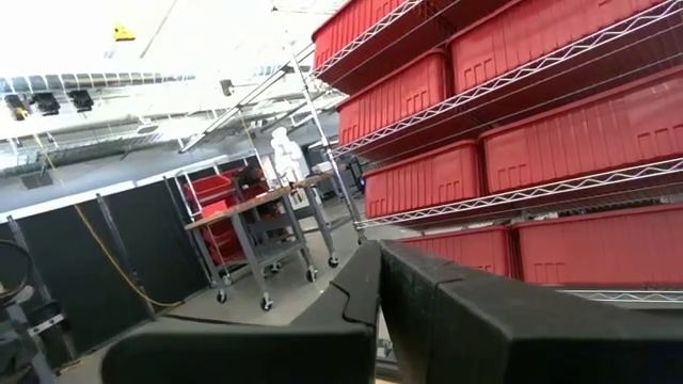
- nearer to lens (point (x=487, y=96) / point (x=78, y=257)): point (x=487, y=96)
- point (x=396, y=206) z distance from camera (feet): 5
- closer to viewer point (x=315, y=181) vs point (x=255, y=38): point (x=315, y=181)
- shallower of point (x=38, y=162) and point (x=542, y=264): point (x=542, y=264)
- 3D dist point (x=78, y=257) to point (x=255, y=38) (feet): 11
